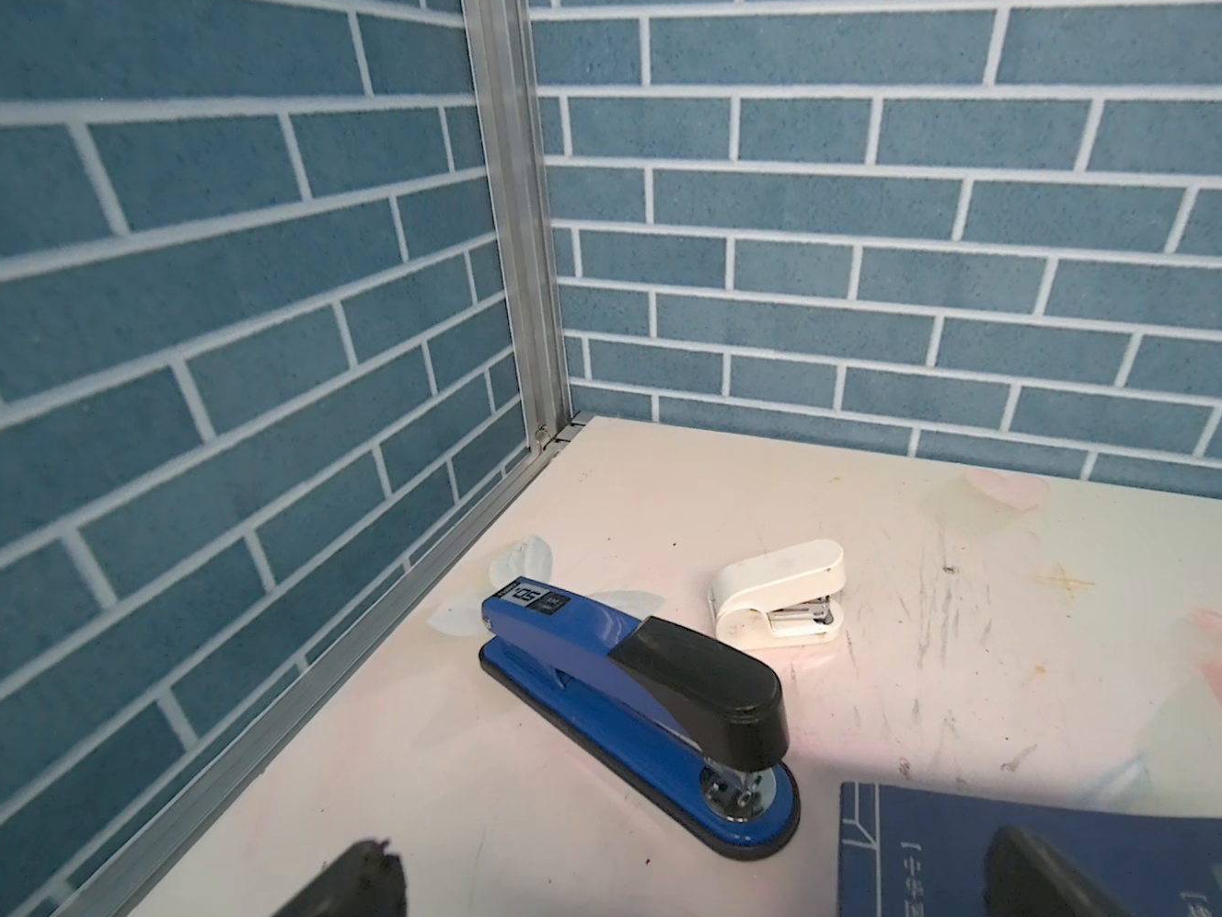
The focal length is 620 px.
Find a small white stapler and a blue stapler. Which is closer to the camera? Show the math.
Small white stapler: pixel (777, 590), depth ~ 28.3 cm
Blue stapler: pixel (660, 698), depth ~ 21.4 cm
Compare the depths: 21.4 < 28.3
Answer: blue stapler
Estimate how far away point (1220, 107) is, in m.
0.347
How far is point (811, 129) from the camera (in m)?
0.412
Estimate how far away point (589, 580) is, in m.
0.340
